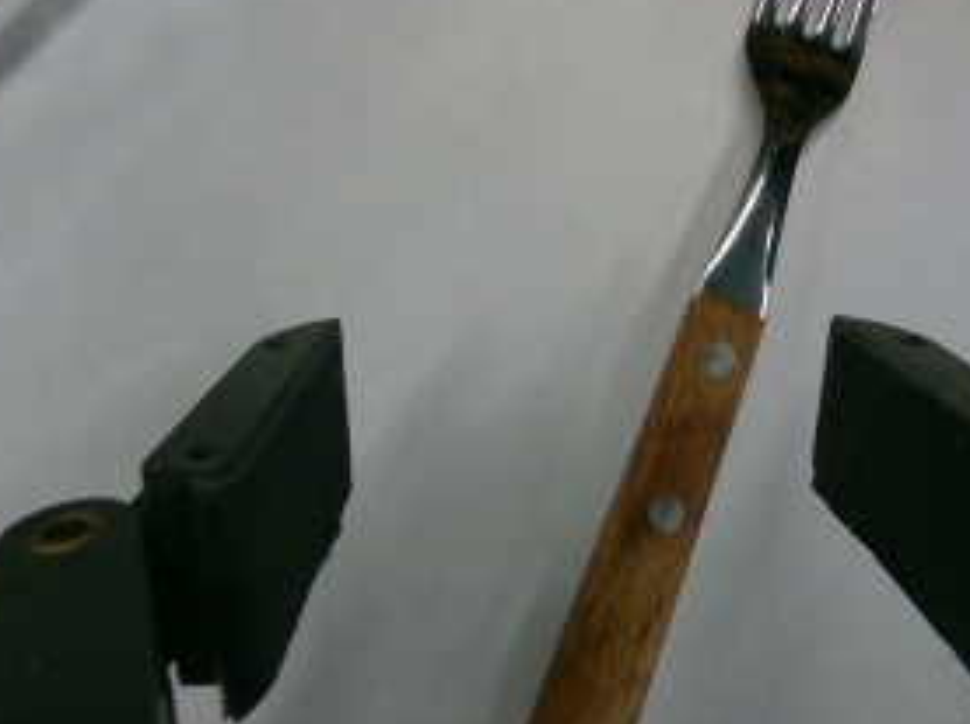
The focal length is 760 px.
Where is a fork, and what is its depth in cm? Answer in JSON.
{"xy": [817, 1], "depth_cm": 15.9}
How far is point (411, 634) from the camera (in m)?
0.125
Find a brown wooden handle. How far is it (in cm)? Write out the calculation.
Location: (600, 669)
Endpoints: (611, 510), (693, 541)
Span in the image = √((693 - 611)² + (541 - 510)²) = 88 px
Real span ≈ 1.4 cm
Depth = focal length · real span / span in the image = 760 · 1.4 / 88 = 12.1 cm
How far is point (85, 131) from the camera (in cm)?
13.9
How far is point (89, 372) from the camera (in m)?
0.130
